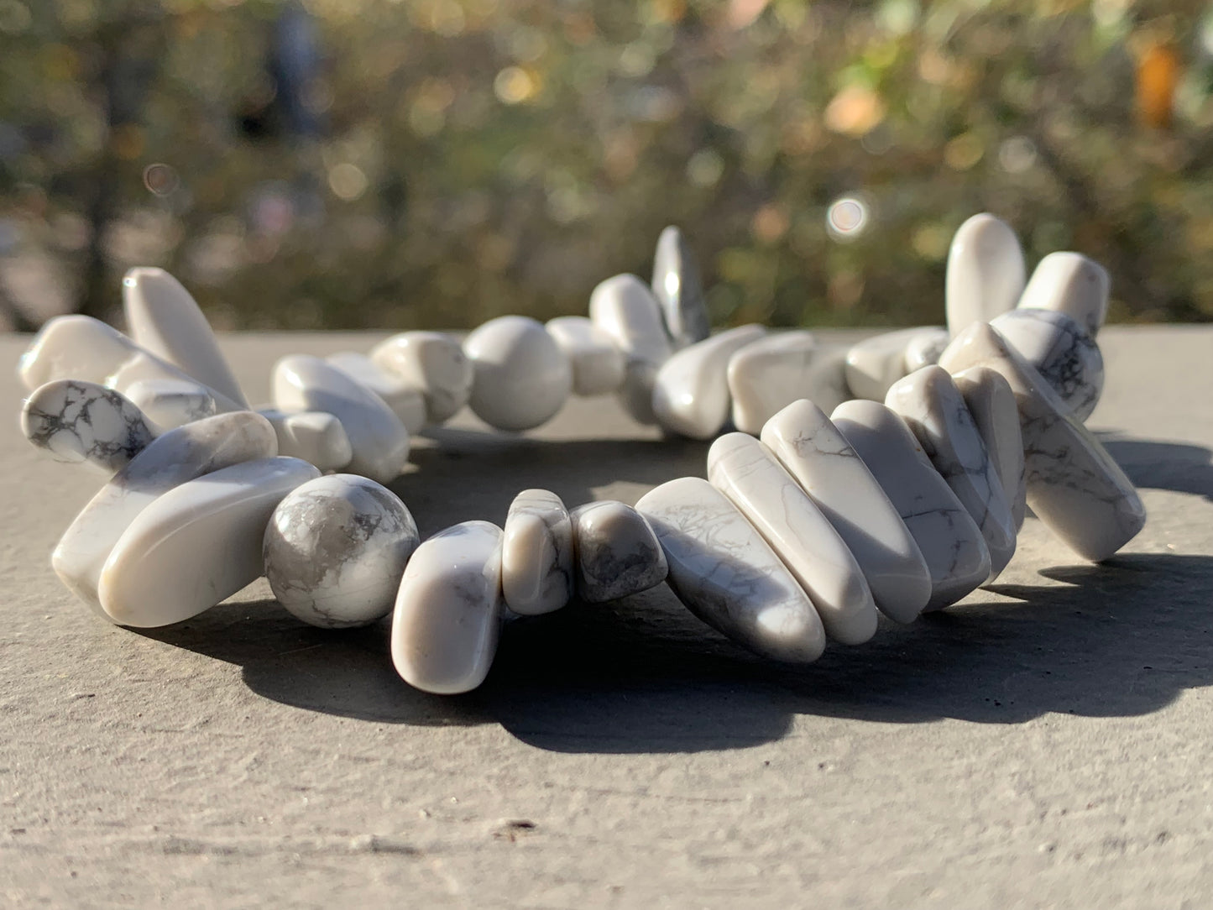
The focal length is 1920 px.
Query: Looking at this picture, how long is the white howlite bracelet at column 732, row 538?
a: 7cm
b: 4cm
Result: a
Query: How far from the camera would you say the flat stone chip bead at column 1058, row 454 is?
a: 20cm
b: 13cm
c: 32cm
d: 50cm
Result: b
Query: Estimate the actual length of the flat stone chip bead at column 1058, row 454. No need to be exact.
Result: 2cm
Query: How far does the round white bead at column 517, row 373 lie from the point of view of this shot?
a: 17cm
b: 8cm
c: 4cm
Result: a
